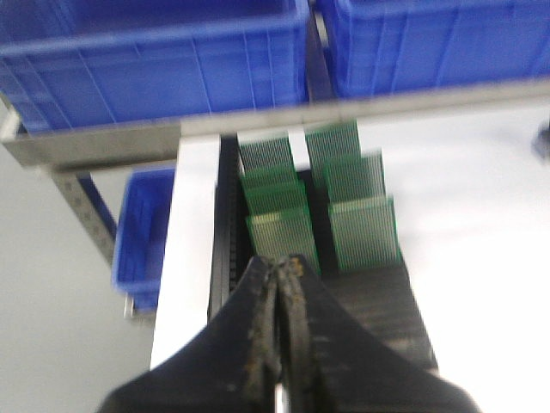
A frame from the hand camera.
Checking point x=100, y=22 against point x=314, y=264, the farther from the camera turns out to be point x=100, y=22.
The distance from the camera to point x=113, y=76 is 54.9cm.
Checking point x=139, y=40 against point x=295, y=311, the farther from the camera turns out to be point x=139, y=40.
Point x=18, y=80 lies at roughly 53.9cm from the camera.
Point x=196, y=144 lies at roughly 62.8cm from the camera.
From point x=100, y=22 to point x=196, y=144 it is 37.0cm.
